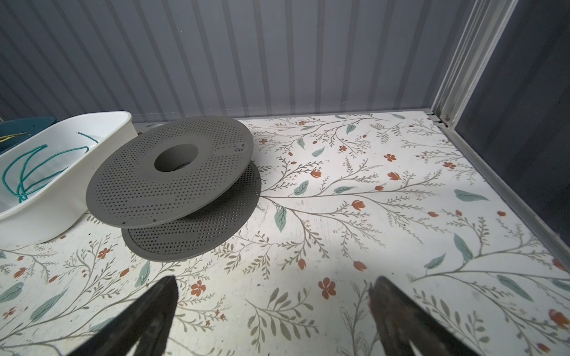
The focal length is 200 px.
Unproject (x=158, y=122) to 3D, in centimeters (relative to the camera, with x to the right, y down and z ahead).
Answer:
(-30.1, -12.4, 51.9)

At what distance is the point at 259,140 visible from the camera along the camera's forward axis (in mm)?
381

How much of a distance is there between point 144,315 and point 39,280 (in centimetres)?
27.8

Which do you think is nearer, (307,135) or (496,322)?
(496,322)

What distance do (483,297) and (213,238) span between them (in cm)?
26.3

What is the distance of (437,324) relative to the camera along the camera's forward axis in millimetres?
64

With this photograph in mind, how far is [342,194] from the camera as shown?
267 mm

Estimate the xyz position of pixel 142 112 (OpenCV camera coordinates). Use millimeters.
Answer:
(-347, -151, 526)

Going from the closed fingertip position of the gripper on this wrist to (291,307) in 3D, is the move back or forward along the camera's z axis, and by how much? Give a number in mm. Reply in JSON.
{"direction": "forward", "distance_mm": 87}

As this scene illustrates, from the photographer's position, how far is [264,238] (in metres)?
0.234

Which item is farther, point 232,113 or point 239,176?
point 232,113

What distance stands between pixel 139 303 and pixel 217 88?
0.456 m

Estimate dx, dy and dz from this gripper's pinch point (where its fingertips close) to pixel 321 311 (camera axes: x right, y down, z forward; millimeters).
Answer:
(42, 64, 82)

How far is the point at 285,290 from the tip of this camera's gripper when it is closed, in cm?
11.2

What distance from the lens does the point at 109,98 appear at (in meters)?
0.510

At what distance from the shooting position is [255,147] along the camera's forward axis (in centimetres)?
36.6

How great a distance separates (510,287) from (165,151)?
38.8 centimetres

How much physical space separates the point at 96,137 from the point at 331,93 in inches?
19.34

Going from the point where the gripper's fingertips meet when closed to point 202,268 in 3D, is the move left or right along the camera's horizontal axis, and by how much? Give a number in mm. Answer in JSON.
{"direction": "left", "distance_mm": 77}

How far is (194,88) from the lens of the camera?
46.7 cm

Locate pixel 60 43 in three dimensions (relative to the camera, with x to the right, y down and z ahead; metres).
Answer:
(-0.469, -0.268, 0.436)

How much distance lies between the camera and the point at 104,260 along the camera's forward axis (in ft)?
0.777

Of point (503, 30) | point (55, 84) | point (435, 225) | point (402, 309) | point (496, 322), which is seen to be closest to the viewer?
point (402, 309)

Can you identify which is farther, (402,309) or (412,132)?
(412,132)

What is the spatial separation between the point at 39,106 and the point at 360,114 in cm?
84.4

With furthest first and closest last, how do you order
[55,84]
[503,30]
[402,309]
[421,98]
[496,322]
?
1. [55,84]
2. [421,98]
3. [503,30]
4. [496,322]
5. [402,309]

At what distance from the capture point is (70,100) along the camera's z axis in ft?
1.735
